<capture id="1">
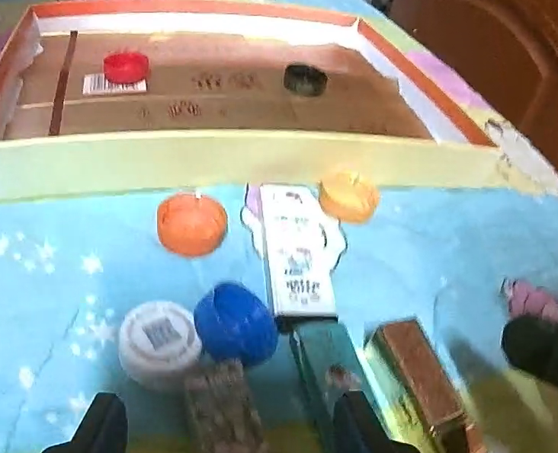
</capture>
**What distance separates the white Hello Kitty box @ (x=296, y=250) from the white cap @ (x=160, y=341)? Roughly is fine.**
about 71 mm

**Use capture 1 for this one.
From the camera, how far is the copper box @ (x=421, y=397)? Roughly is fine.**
about 146 mm

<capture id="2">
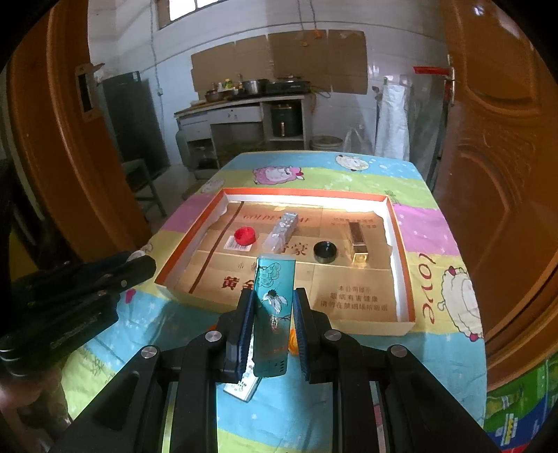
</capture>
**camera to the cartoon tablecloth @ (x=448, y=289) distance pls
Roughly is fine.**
about 208 mm

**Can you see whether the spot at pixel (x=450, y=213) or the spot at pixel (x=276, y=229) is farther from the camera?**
the spot at pixel (x=450, y=213)

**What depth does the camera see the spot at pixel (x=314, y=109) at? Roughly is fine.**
about 1686 mm

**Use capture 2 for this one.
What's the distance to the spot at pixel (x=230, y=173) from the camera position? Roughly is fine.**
about 534 mm

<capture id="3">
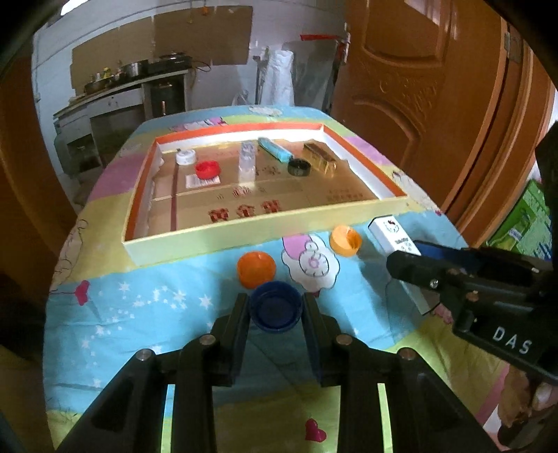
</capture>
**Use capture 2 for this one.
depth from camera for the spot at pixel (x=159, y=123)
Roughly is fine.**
about 2243 mm

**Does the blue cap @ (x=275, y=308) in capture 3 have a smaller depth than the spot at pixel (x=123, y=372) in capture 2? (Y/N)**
N

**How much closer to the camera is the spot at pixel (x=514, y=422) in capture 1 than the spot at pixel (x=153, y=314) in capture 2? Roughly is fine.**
71 mm

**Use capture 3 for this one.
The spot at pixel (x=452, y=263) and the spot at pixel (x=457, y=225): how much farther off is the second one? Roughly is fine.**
about 373 mm

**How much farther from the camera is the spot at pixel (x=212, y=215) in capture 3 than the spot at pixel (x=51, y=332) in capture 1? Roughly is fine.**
57 mm

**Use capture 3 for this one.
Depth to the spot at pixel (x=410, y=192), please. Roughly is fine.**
about 290 mm

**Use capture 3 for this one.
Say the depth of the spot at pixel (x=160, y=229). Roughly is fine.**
about 190 mm

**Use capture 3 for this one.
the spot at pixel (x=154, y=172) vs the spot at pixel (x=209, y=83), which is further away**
the spot at pixel (x=209, y=83)

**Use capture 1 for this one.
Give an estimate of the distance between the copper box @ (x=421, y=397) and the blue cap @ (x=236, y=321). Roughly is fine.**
about 69 mm

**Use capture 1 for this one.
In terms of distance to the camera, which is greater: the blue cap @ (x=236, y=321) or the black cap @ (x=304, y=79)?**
the black cap

